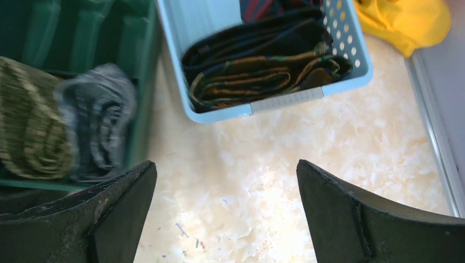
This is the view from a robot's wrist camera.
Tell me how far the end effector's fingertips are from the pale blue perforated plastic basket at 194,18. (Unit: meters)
0.267 meters
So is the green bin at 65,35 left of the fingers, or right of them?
left
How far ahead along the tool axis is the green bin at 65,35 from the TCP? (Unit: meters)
0.223 meters
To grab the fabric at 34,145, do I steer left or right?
left
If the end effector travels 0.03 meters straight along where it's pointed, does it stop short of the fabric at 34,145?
yes
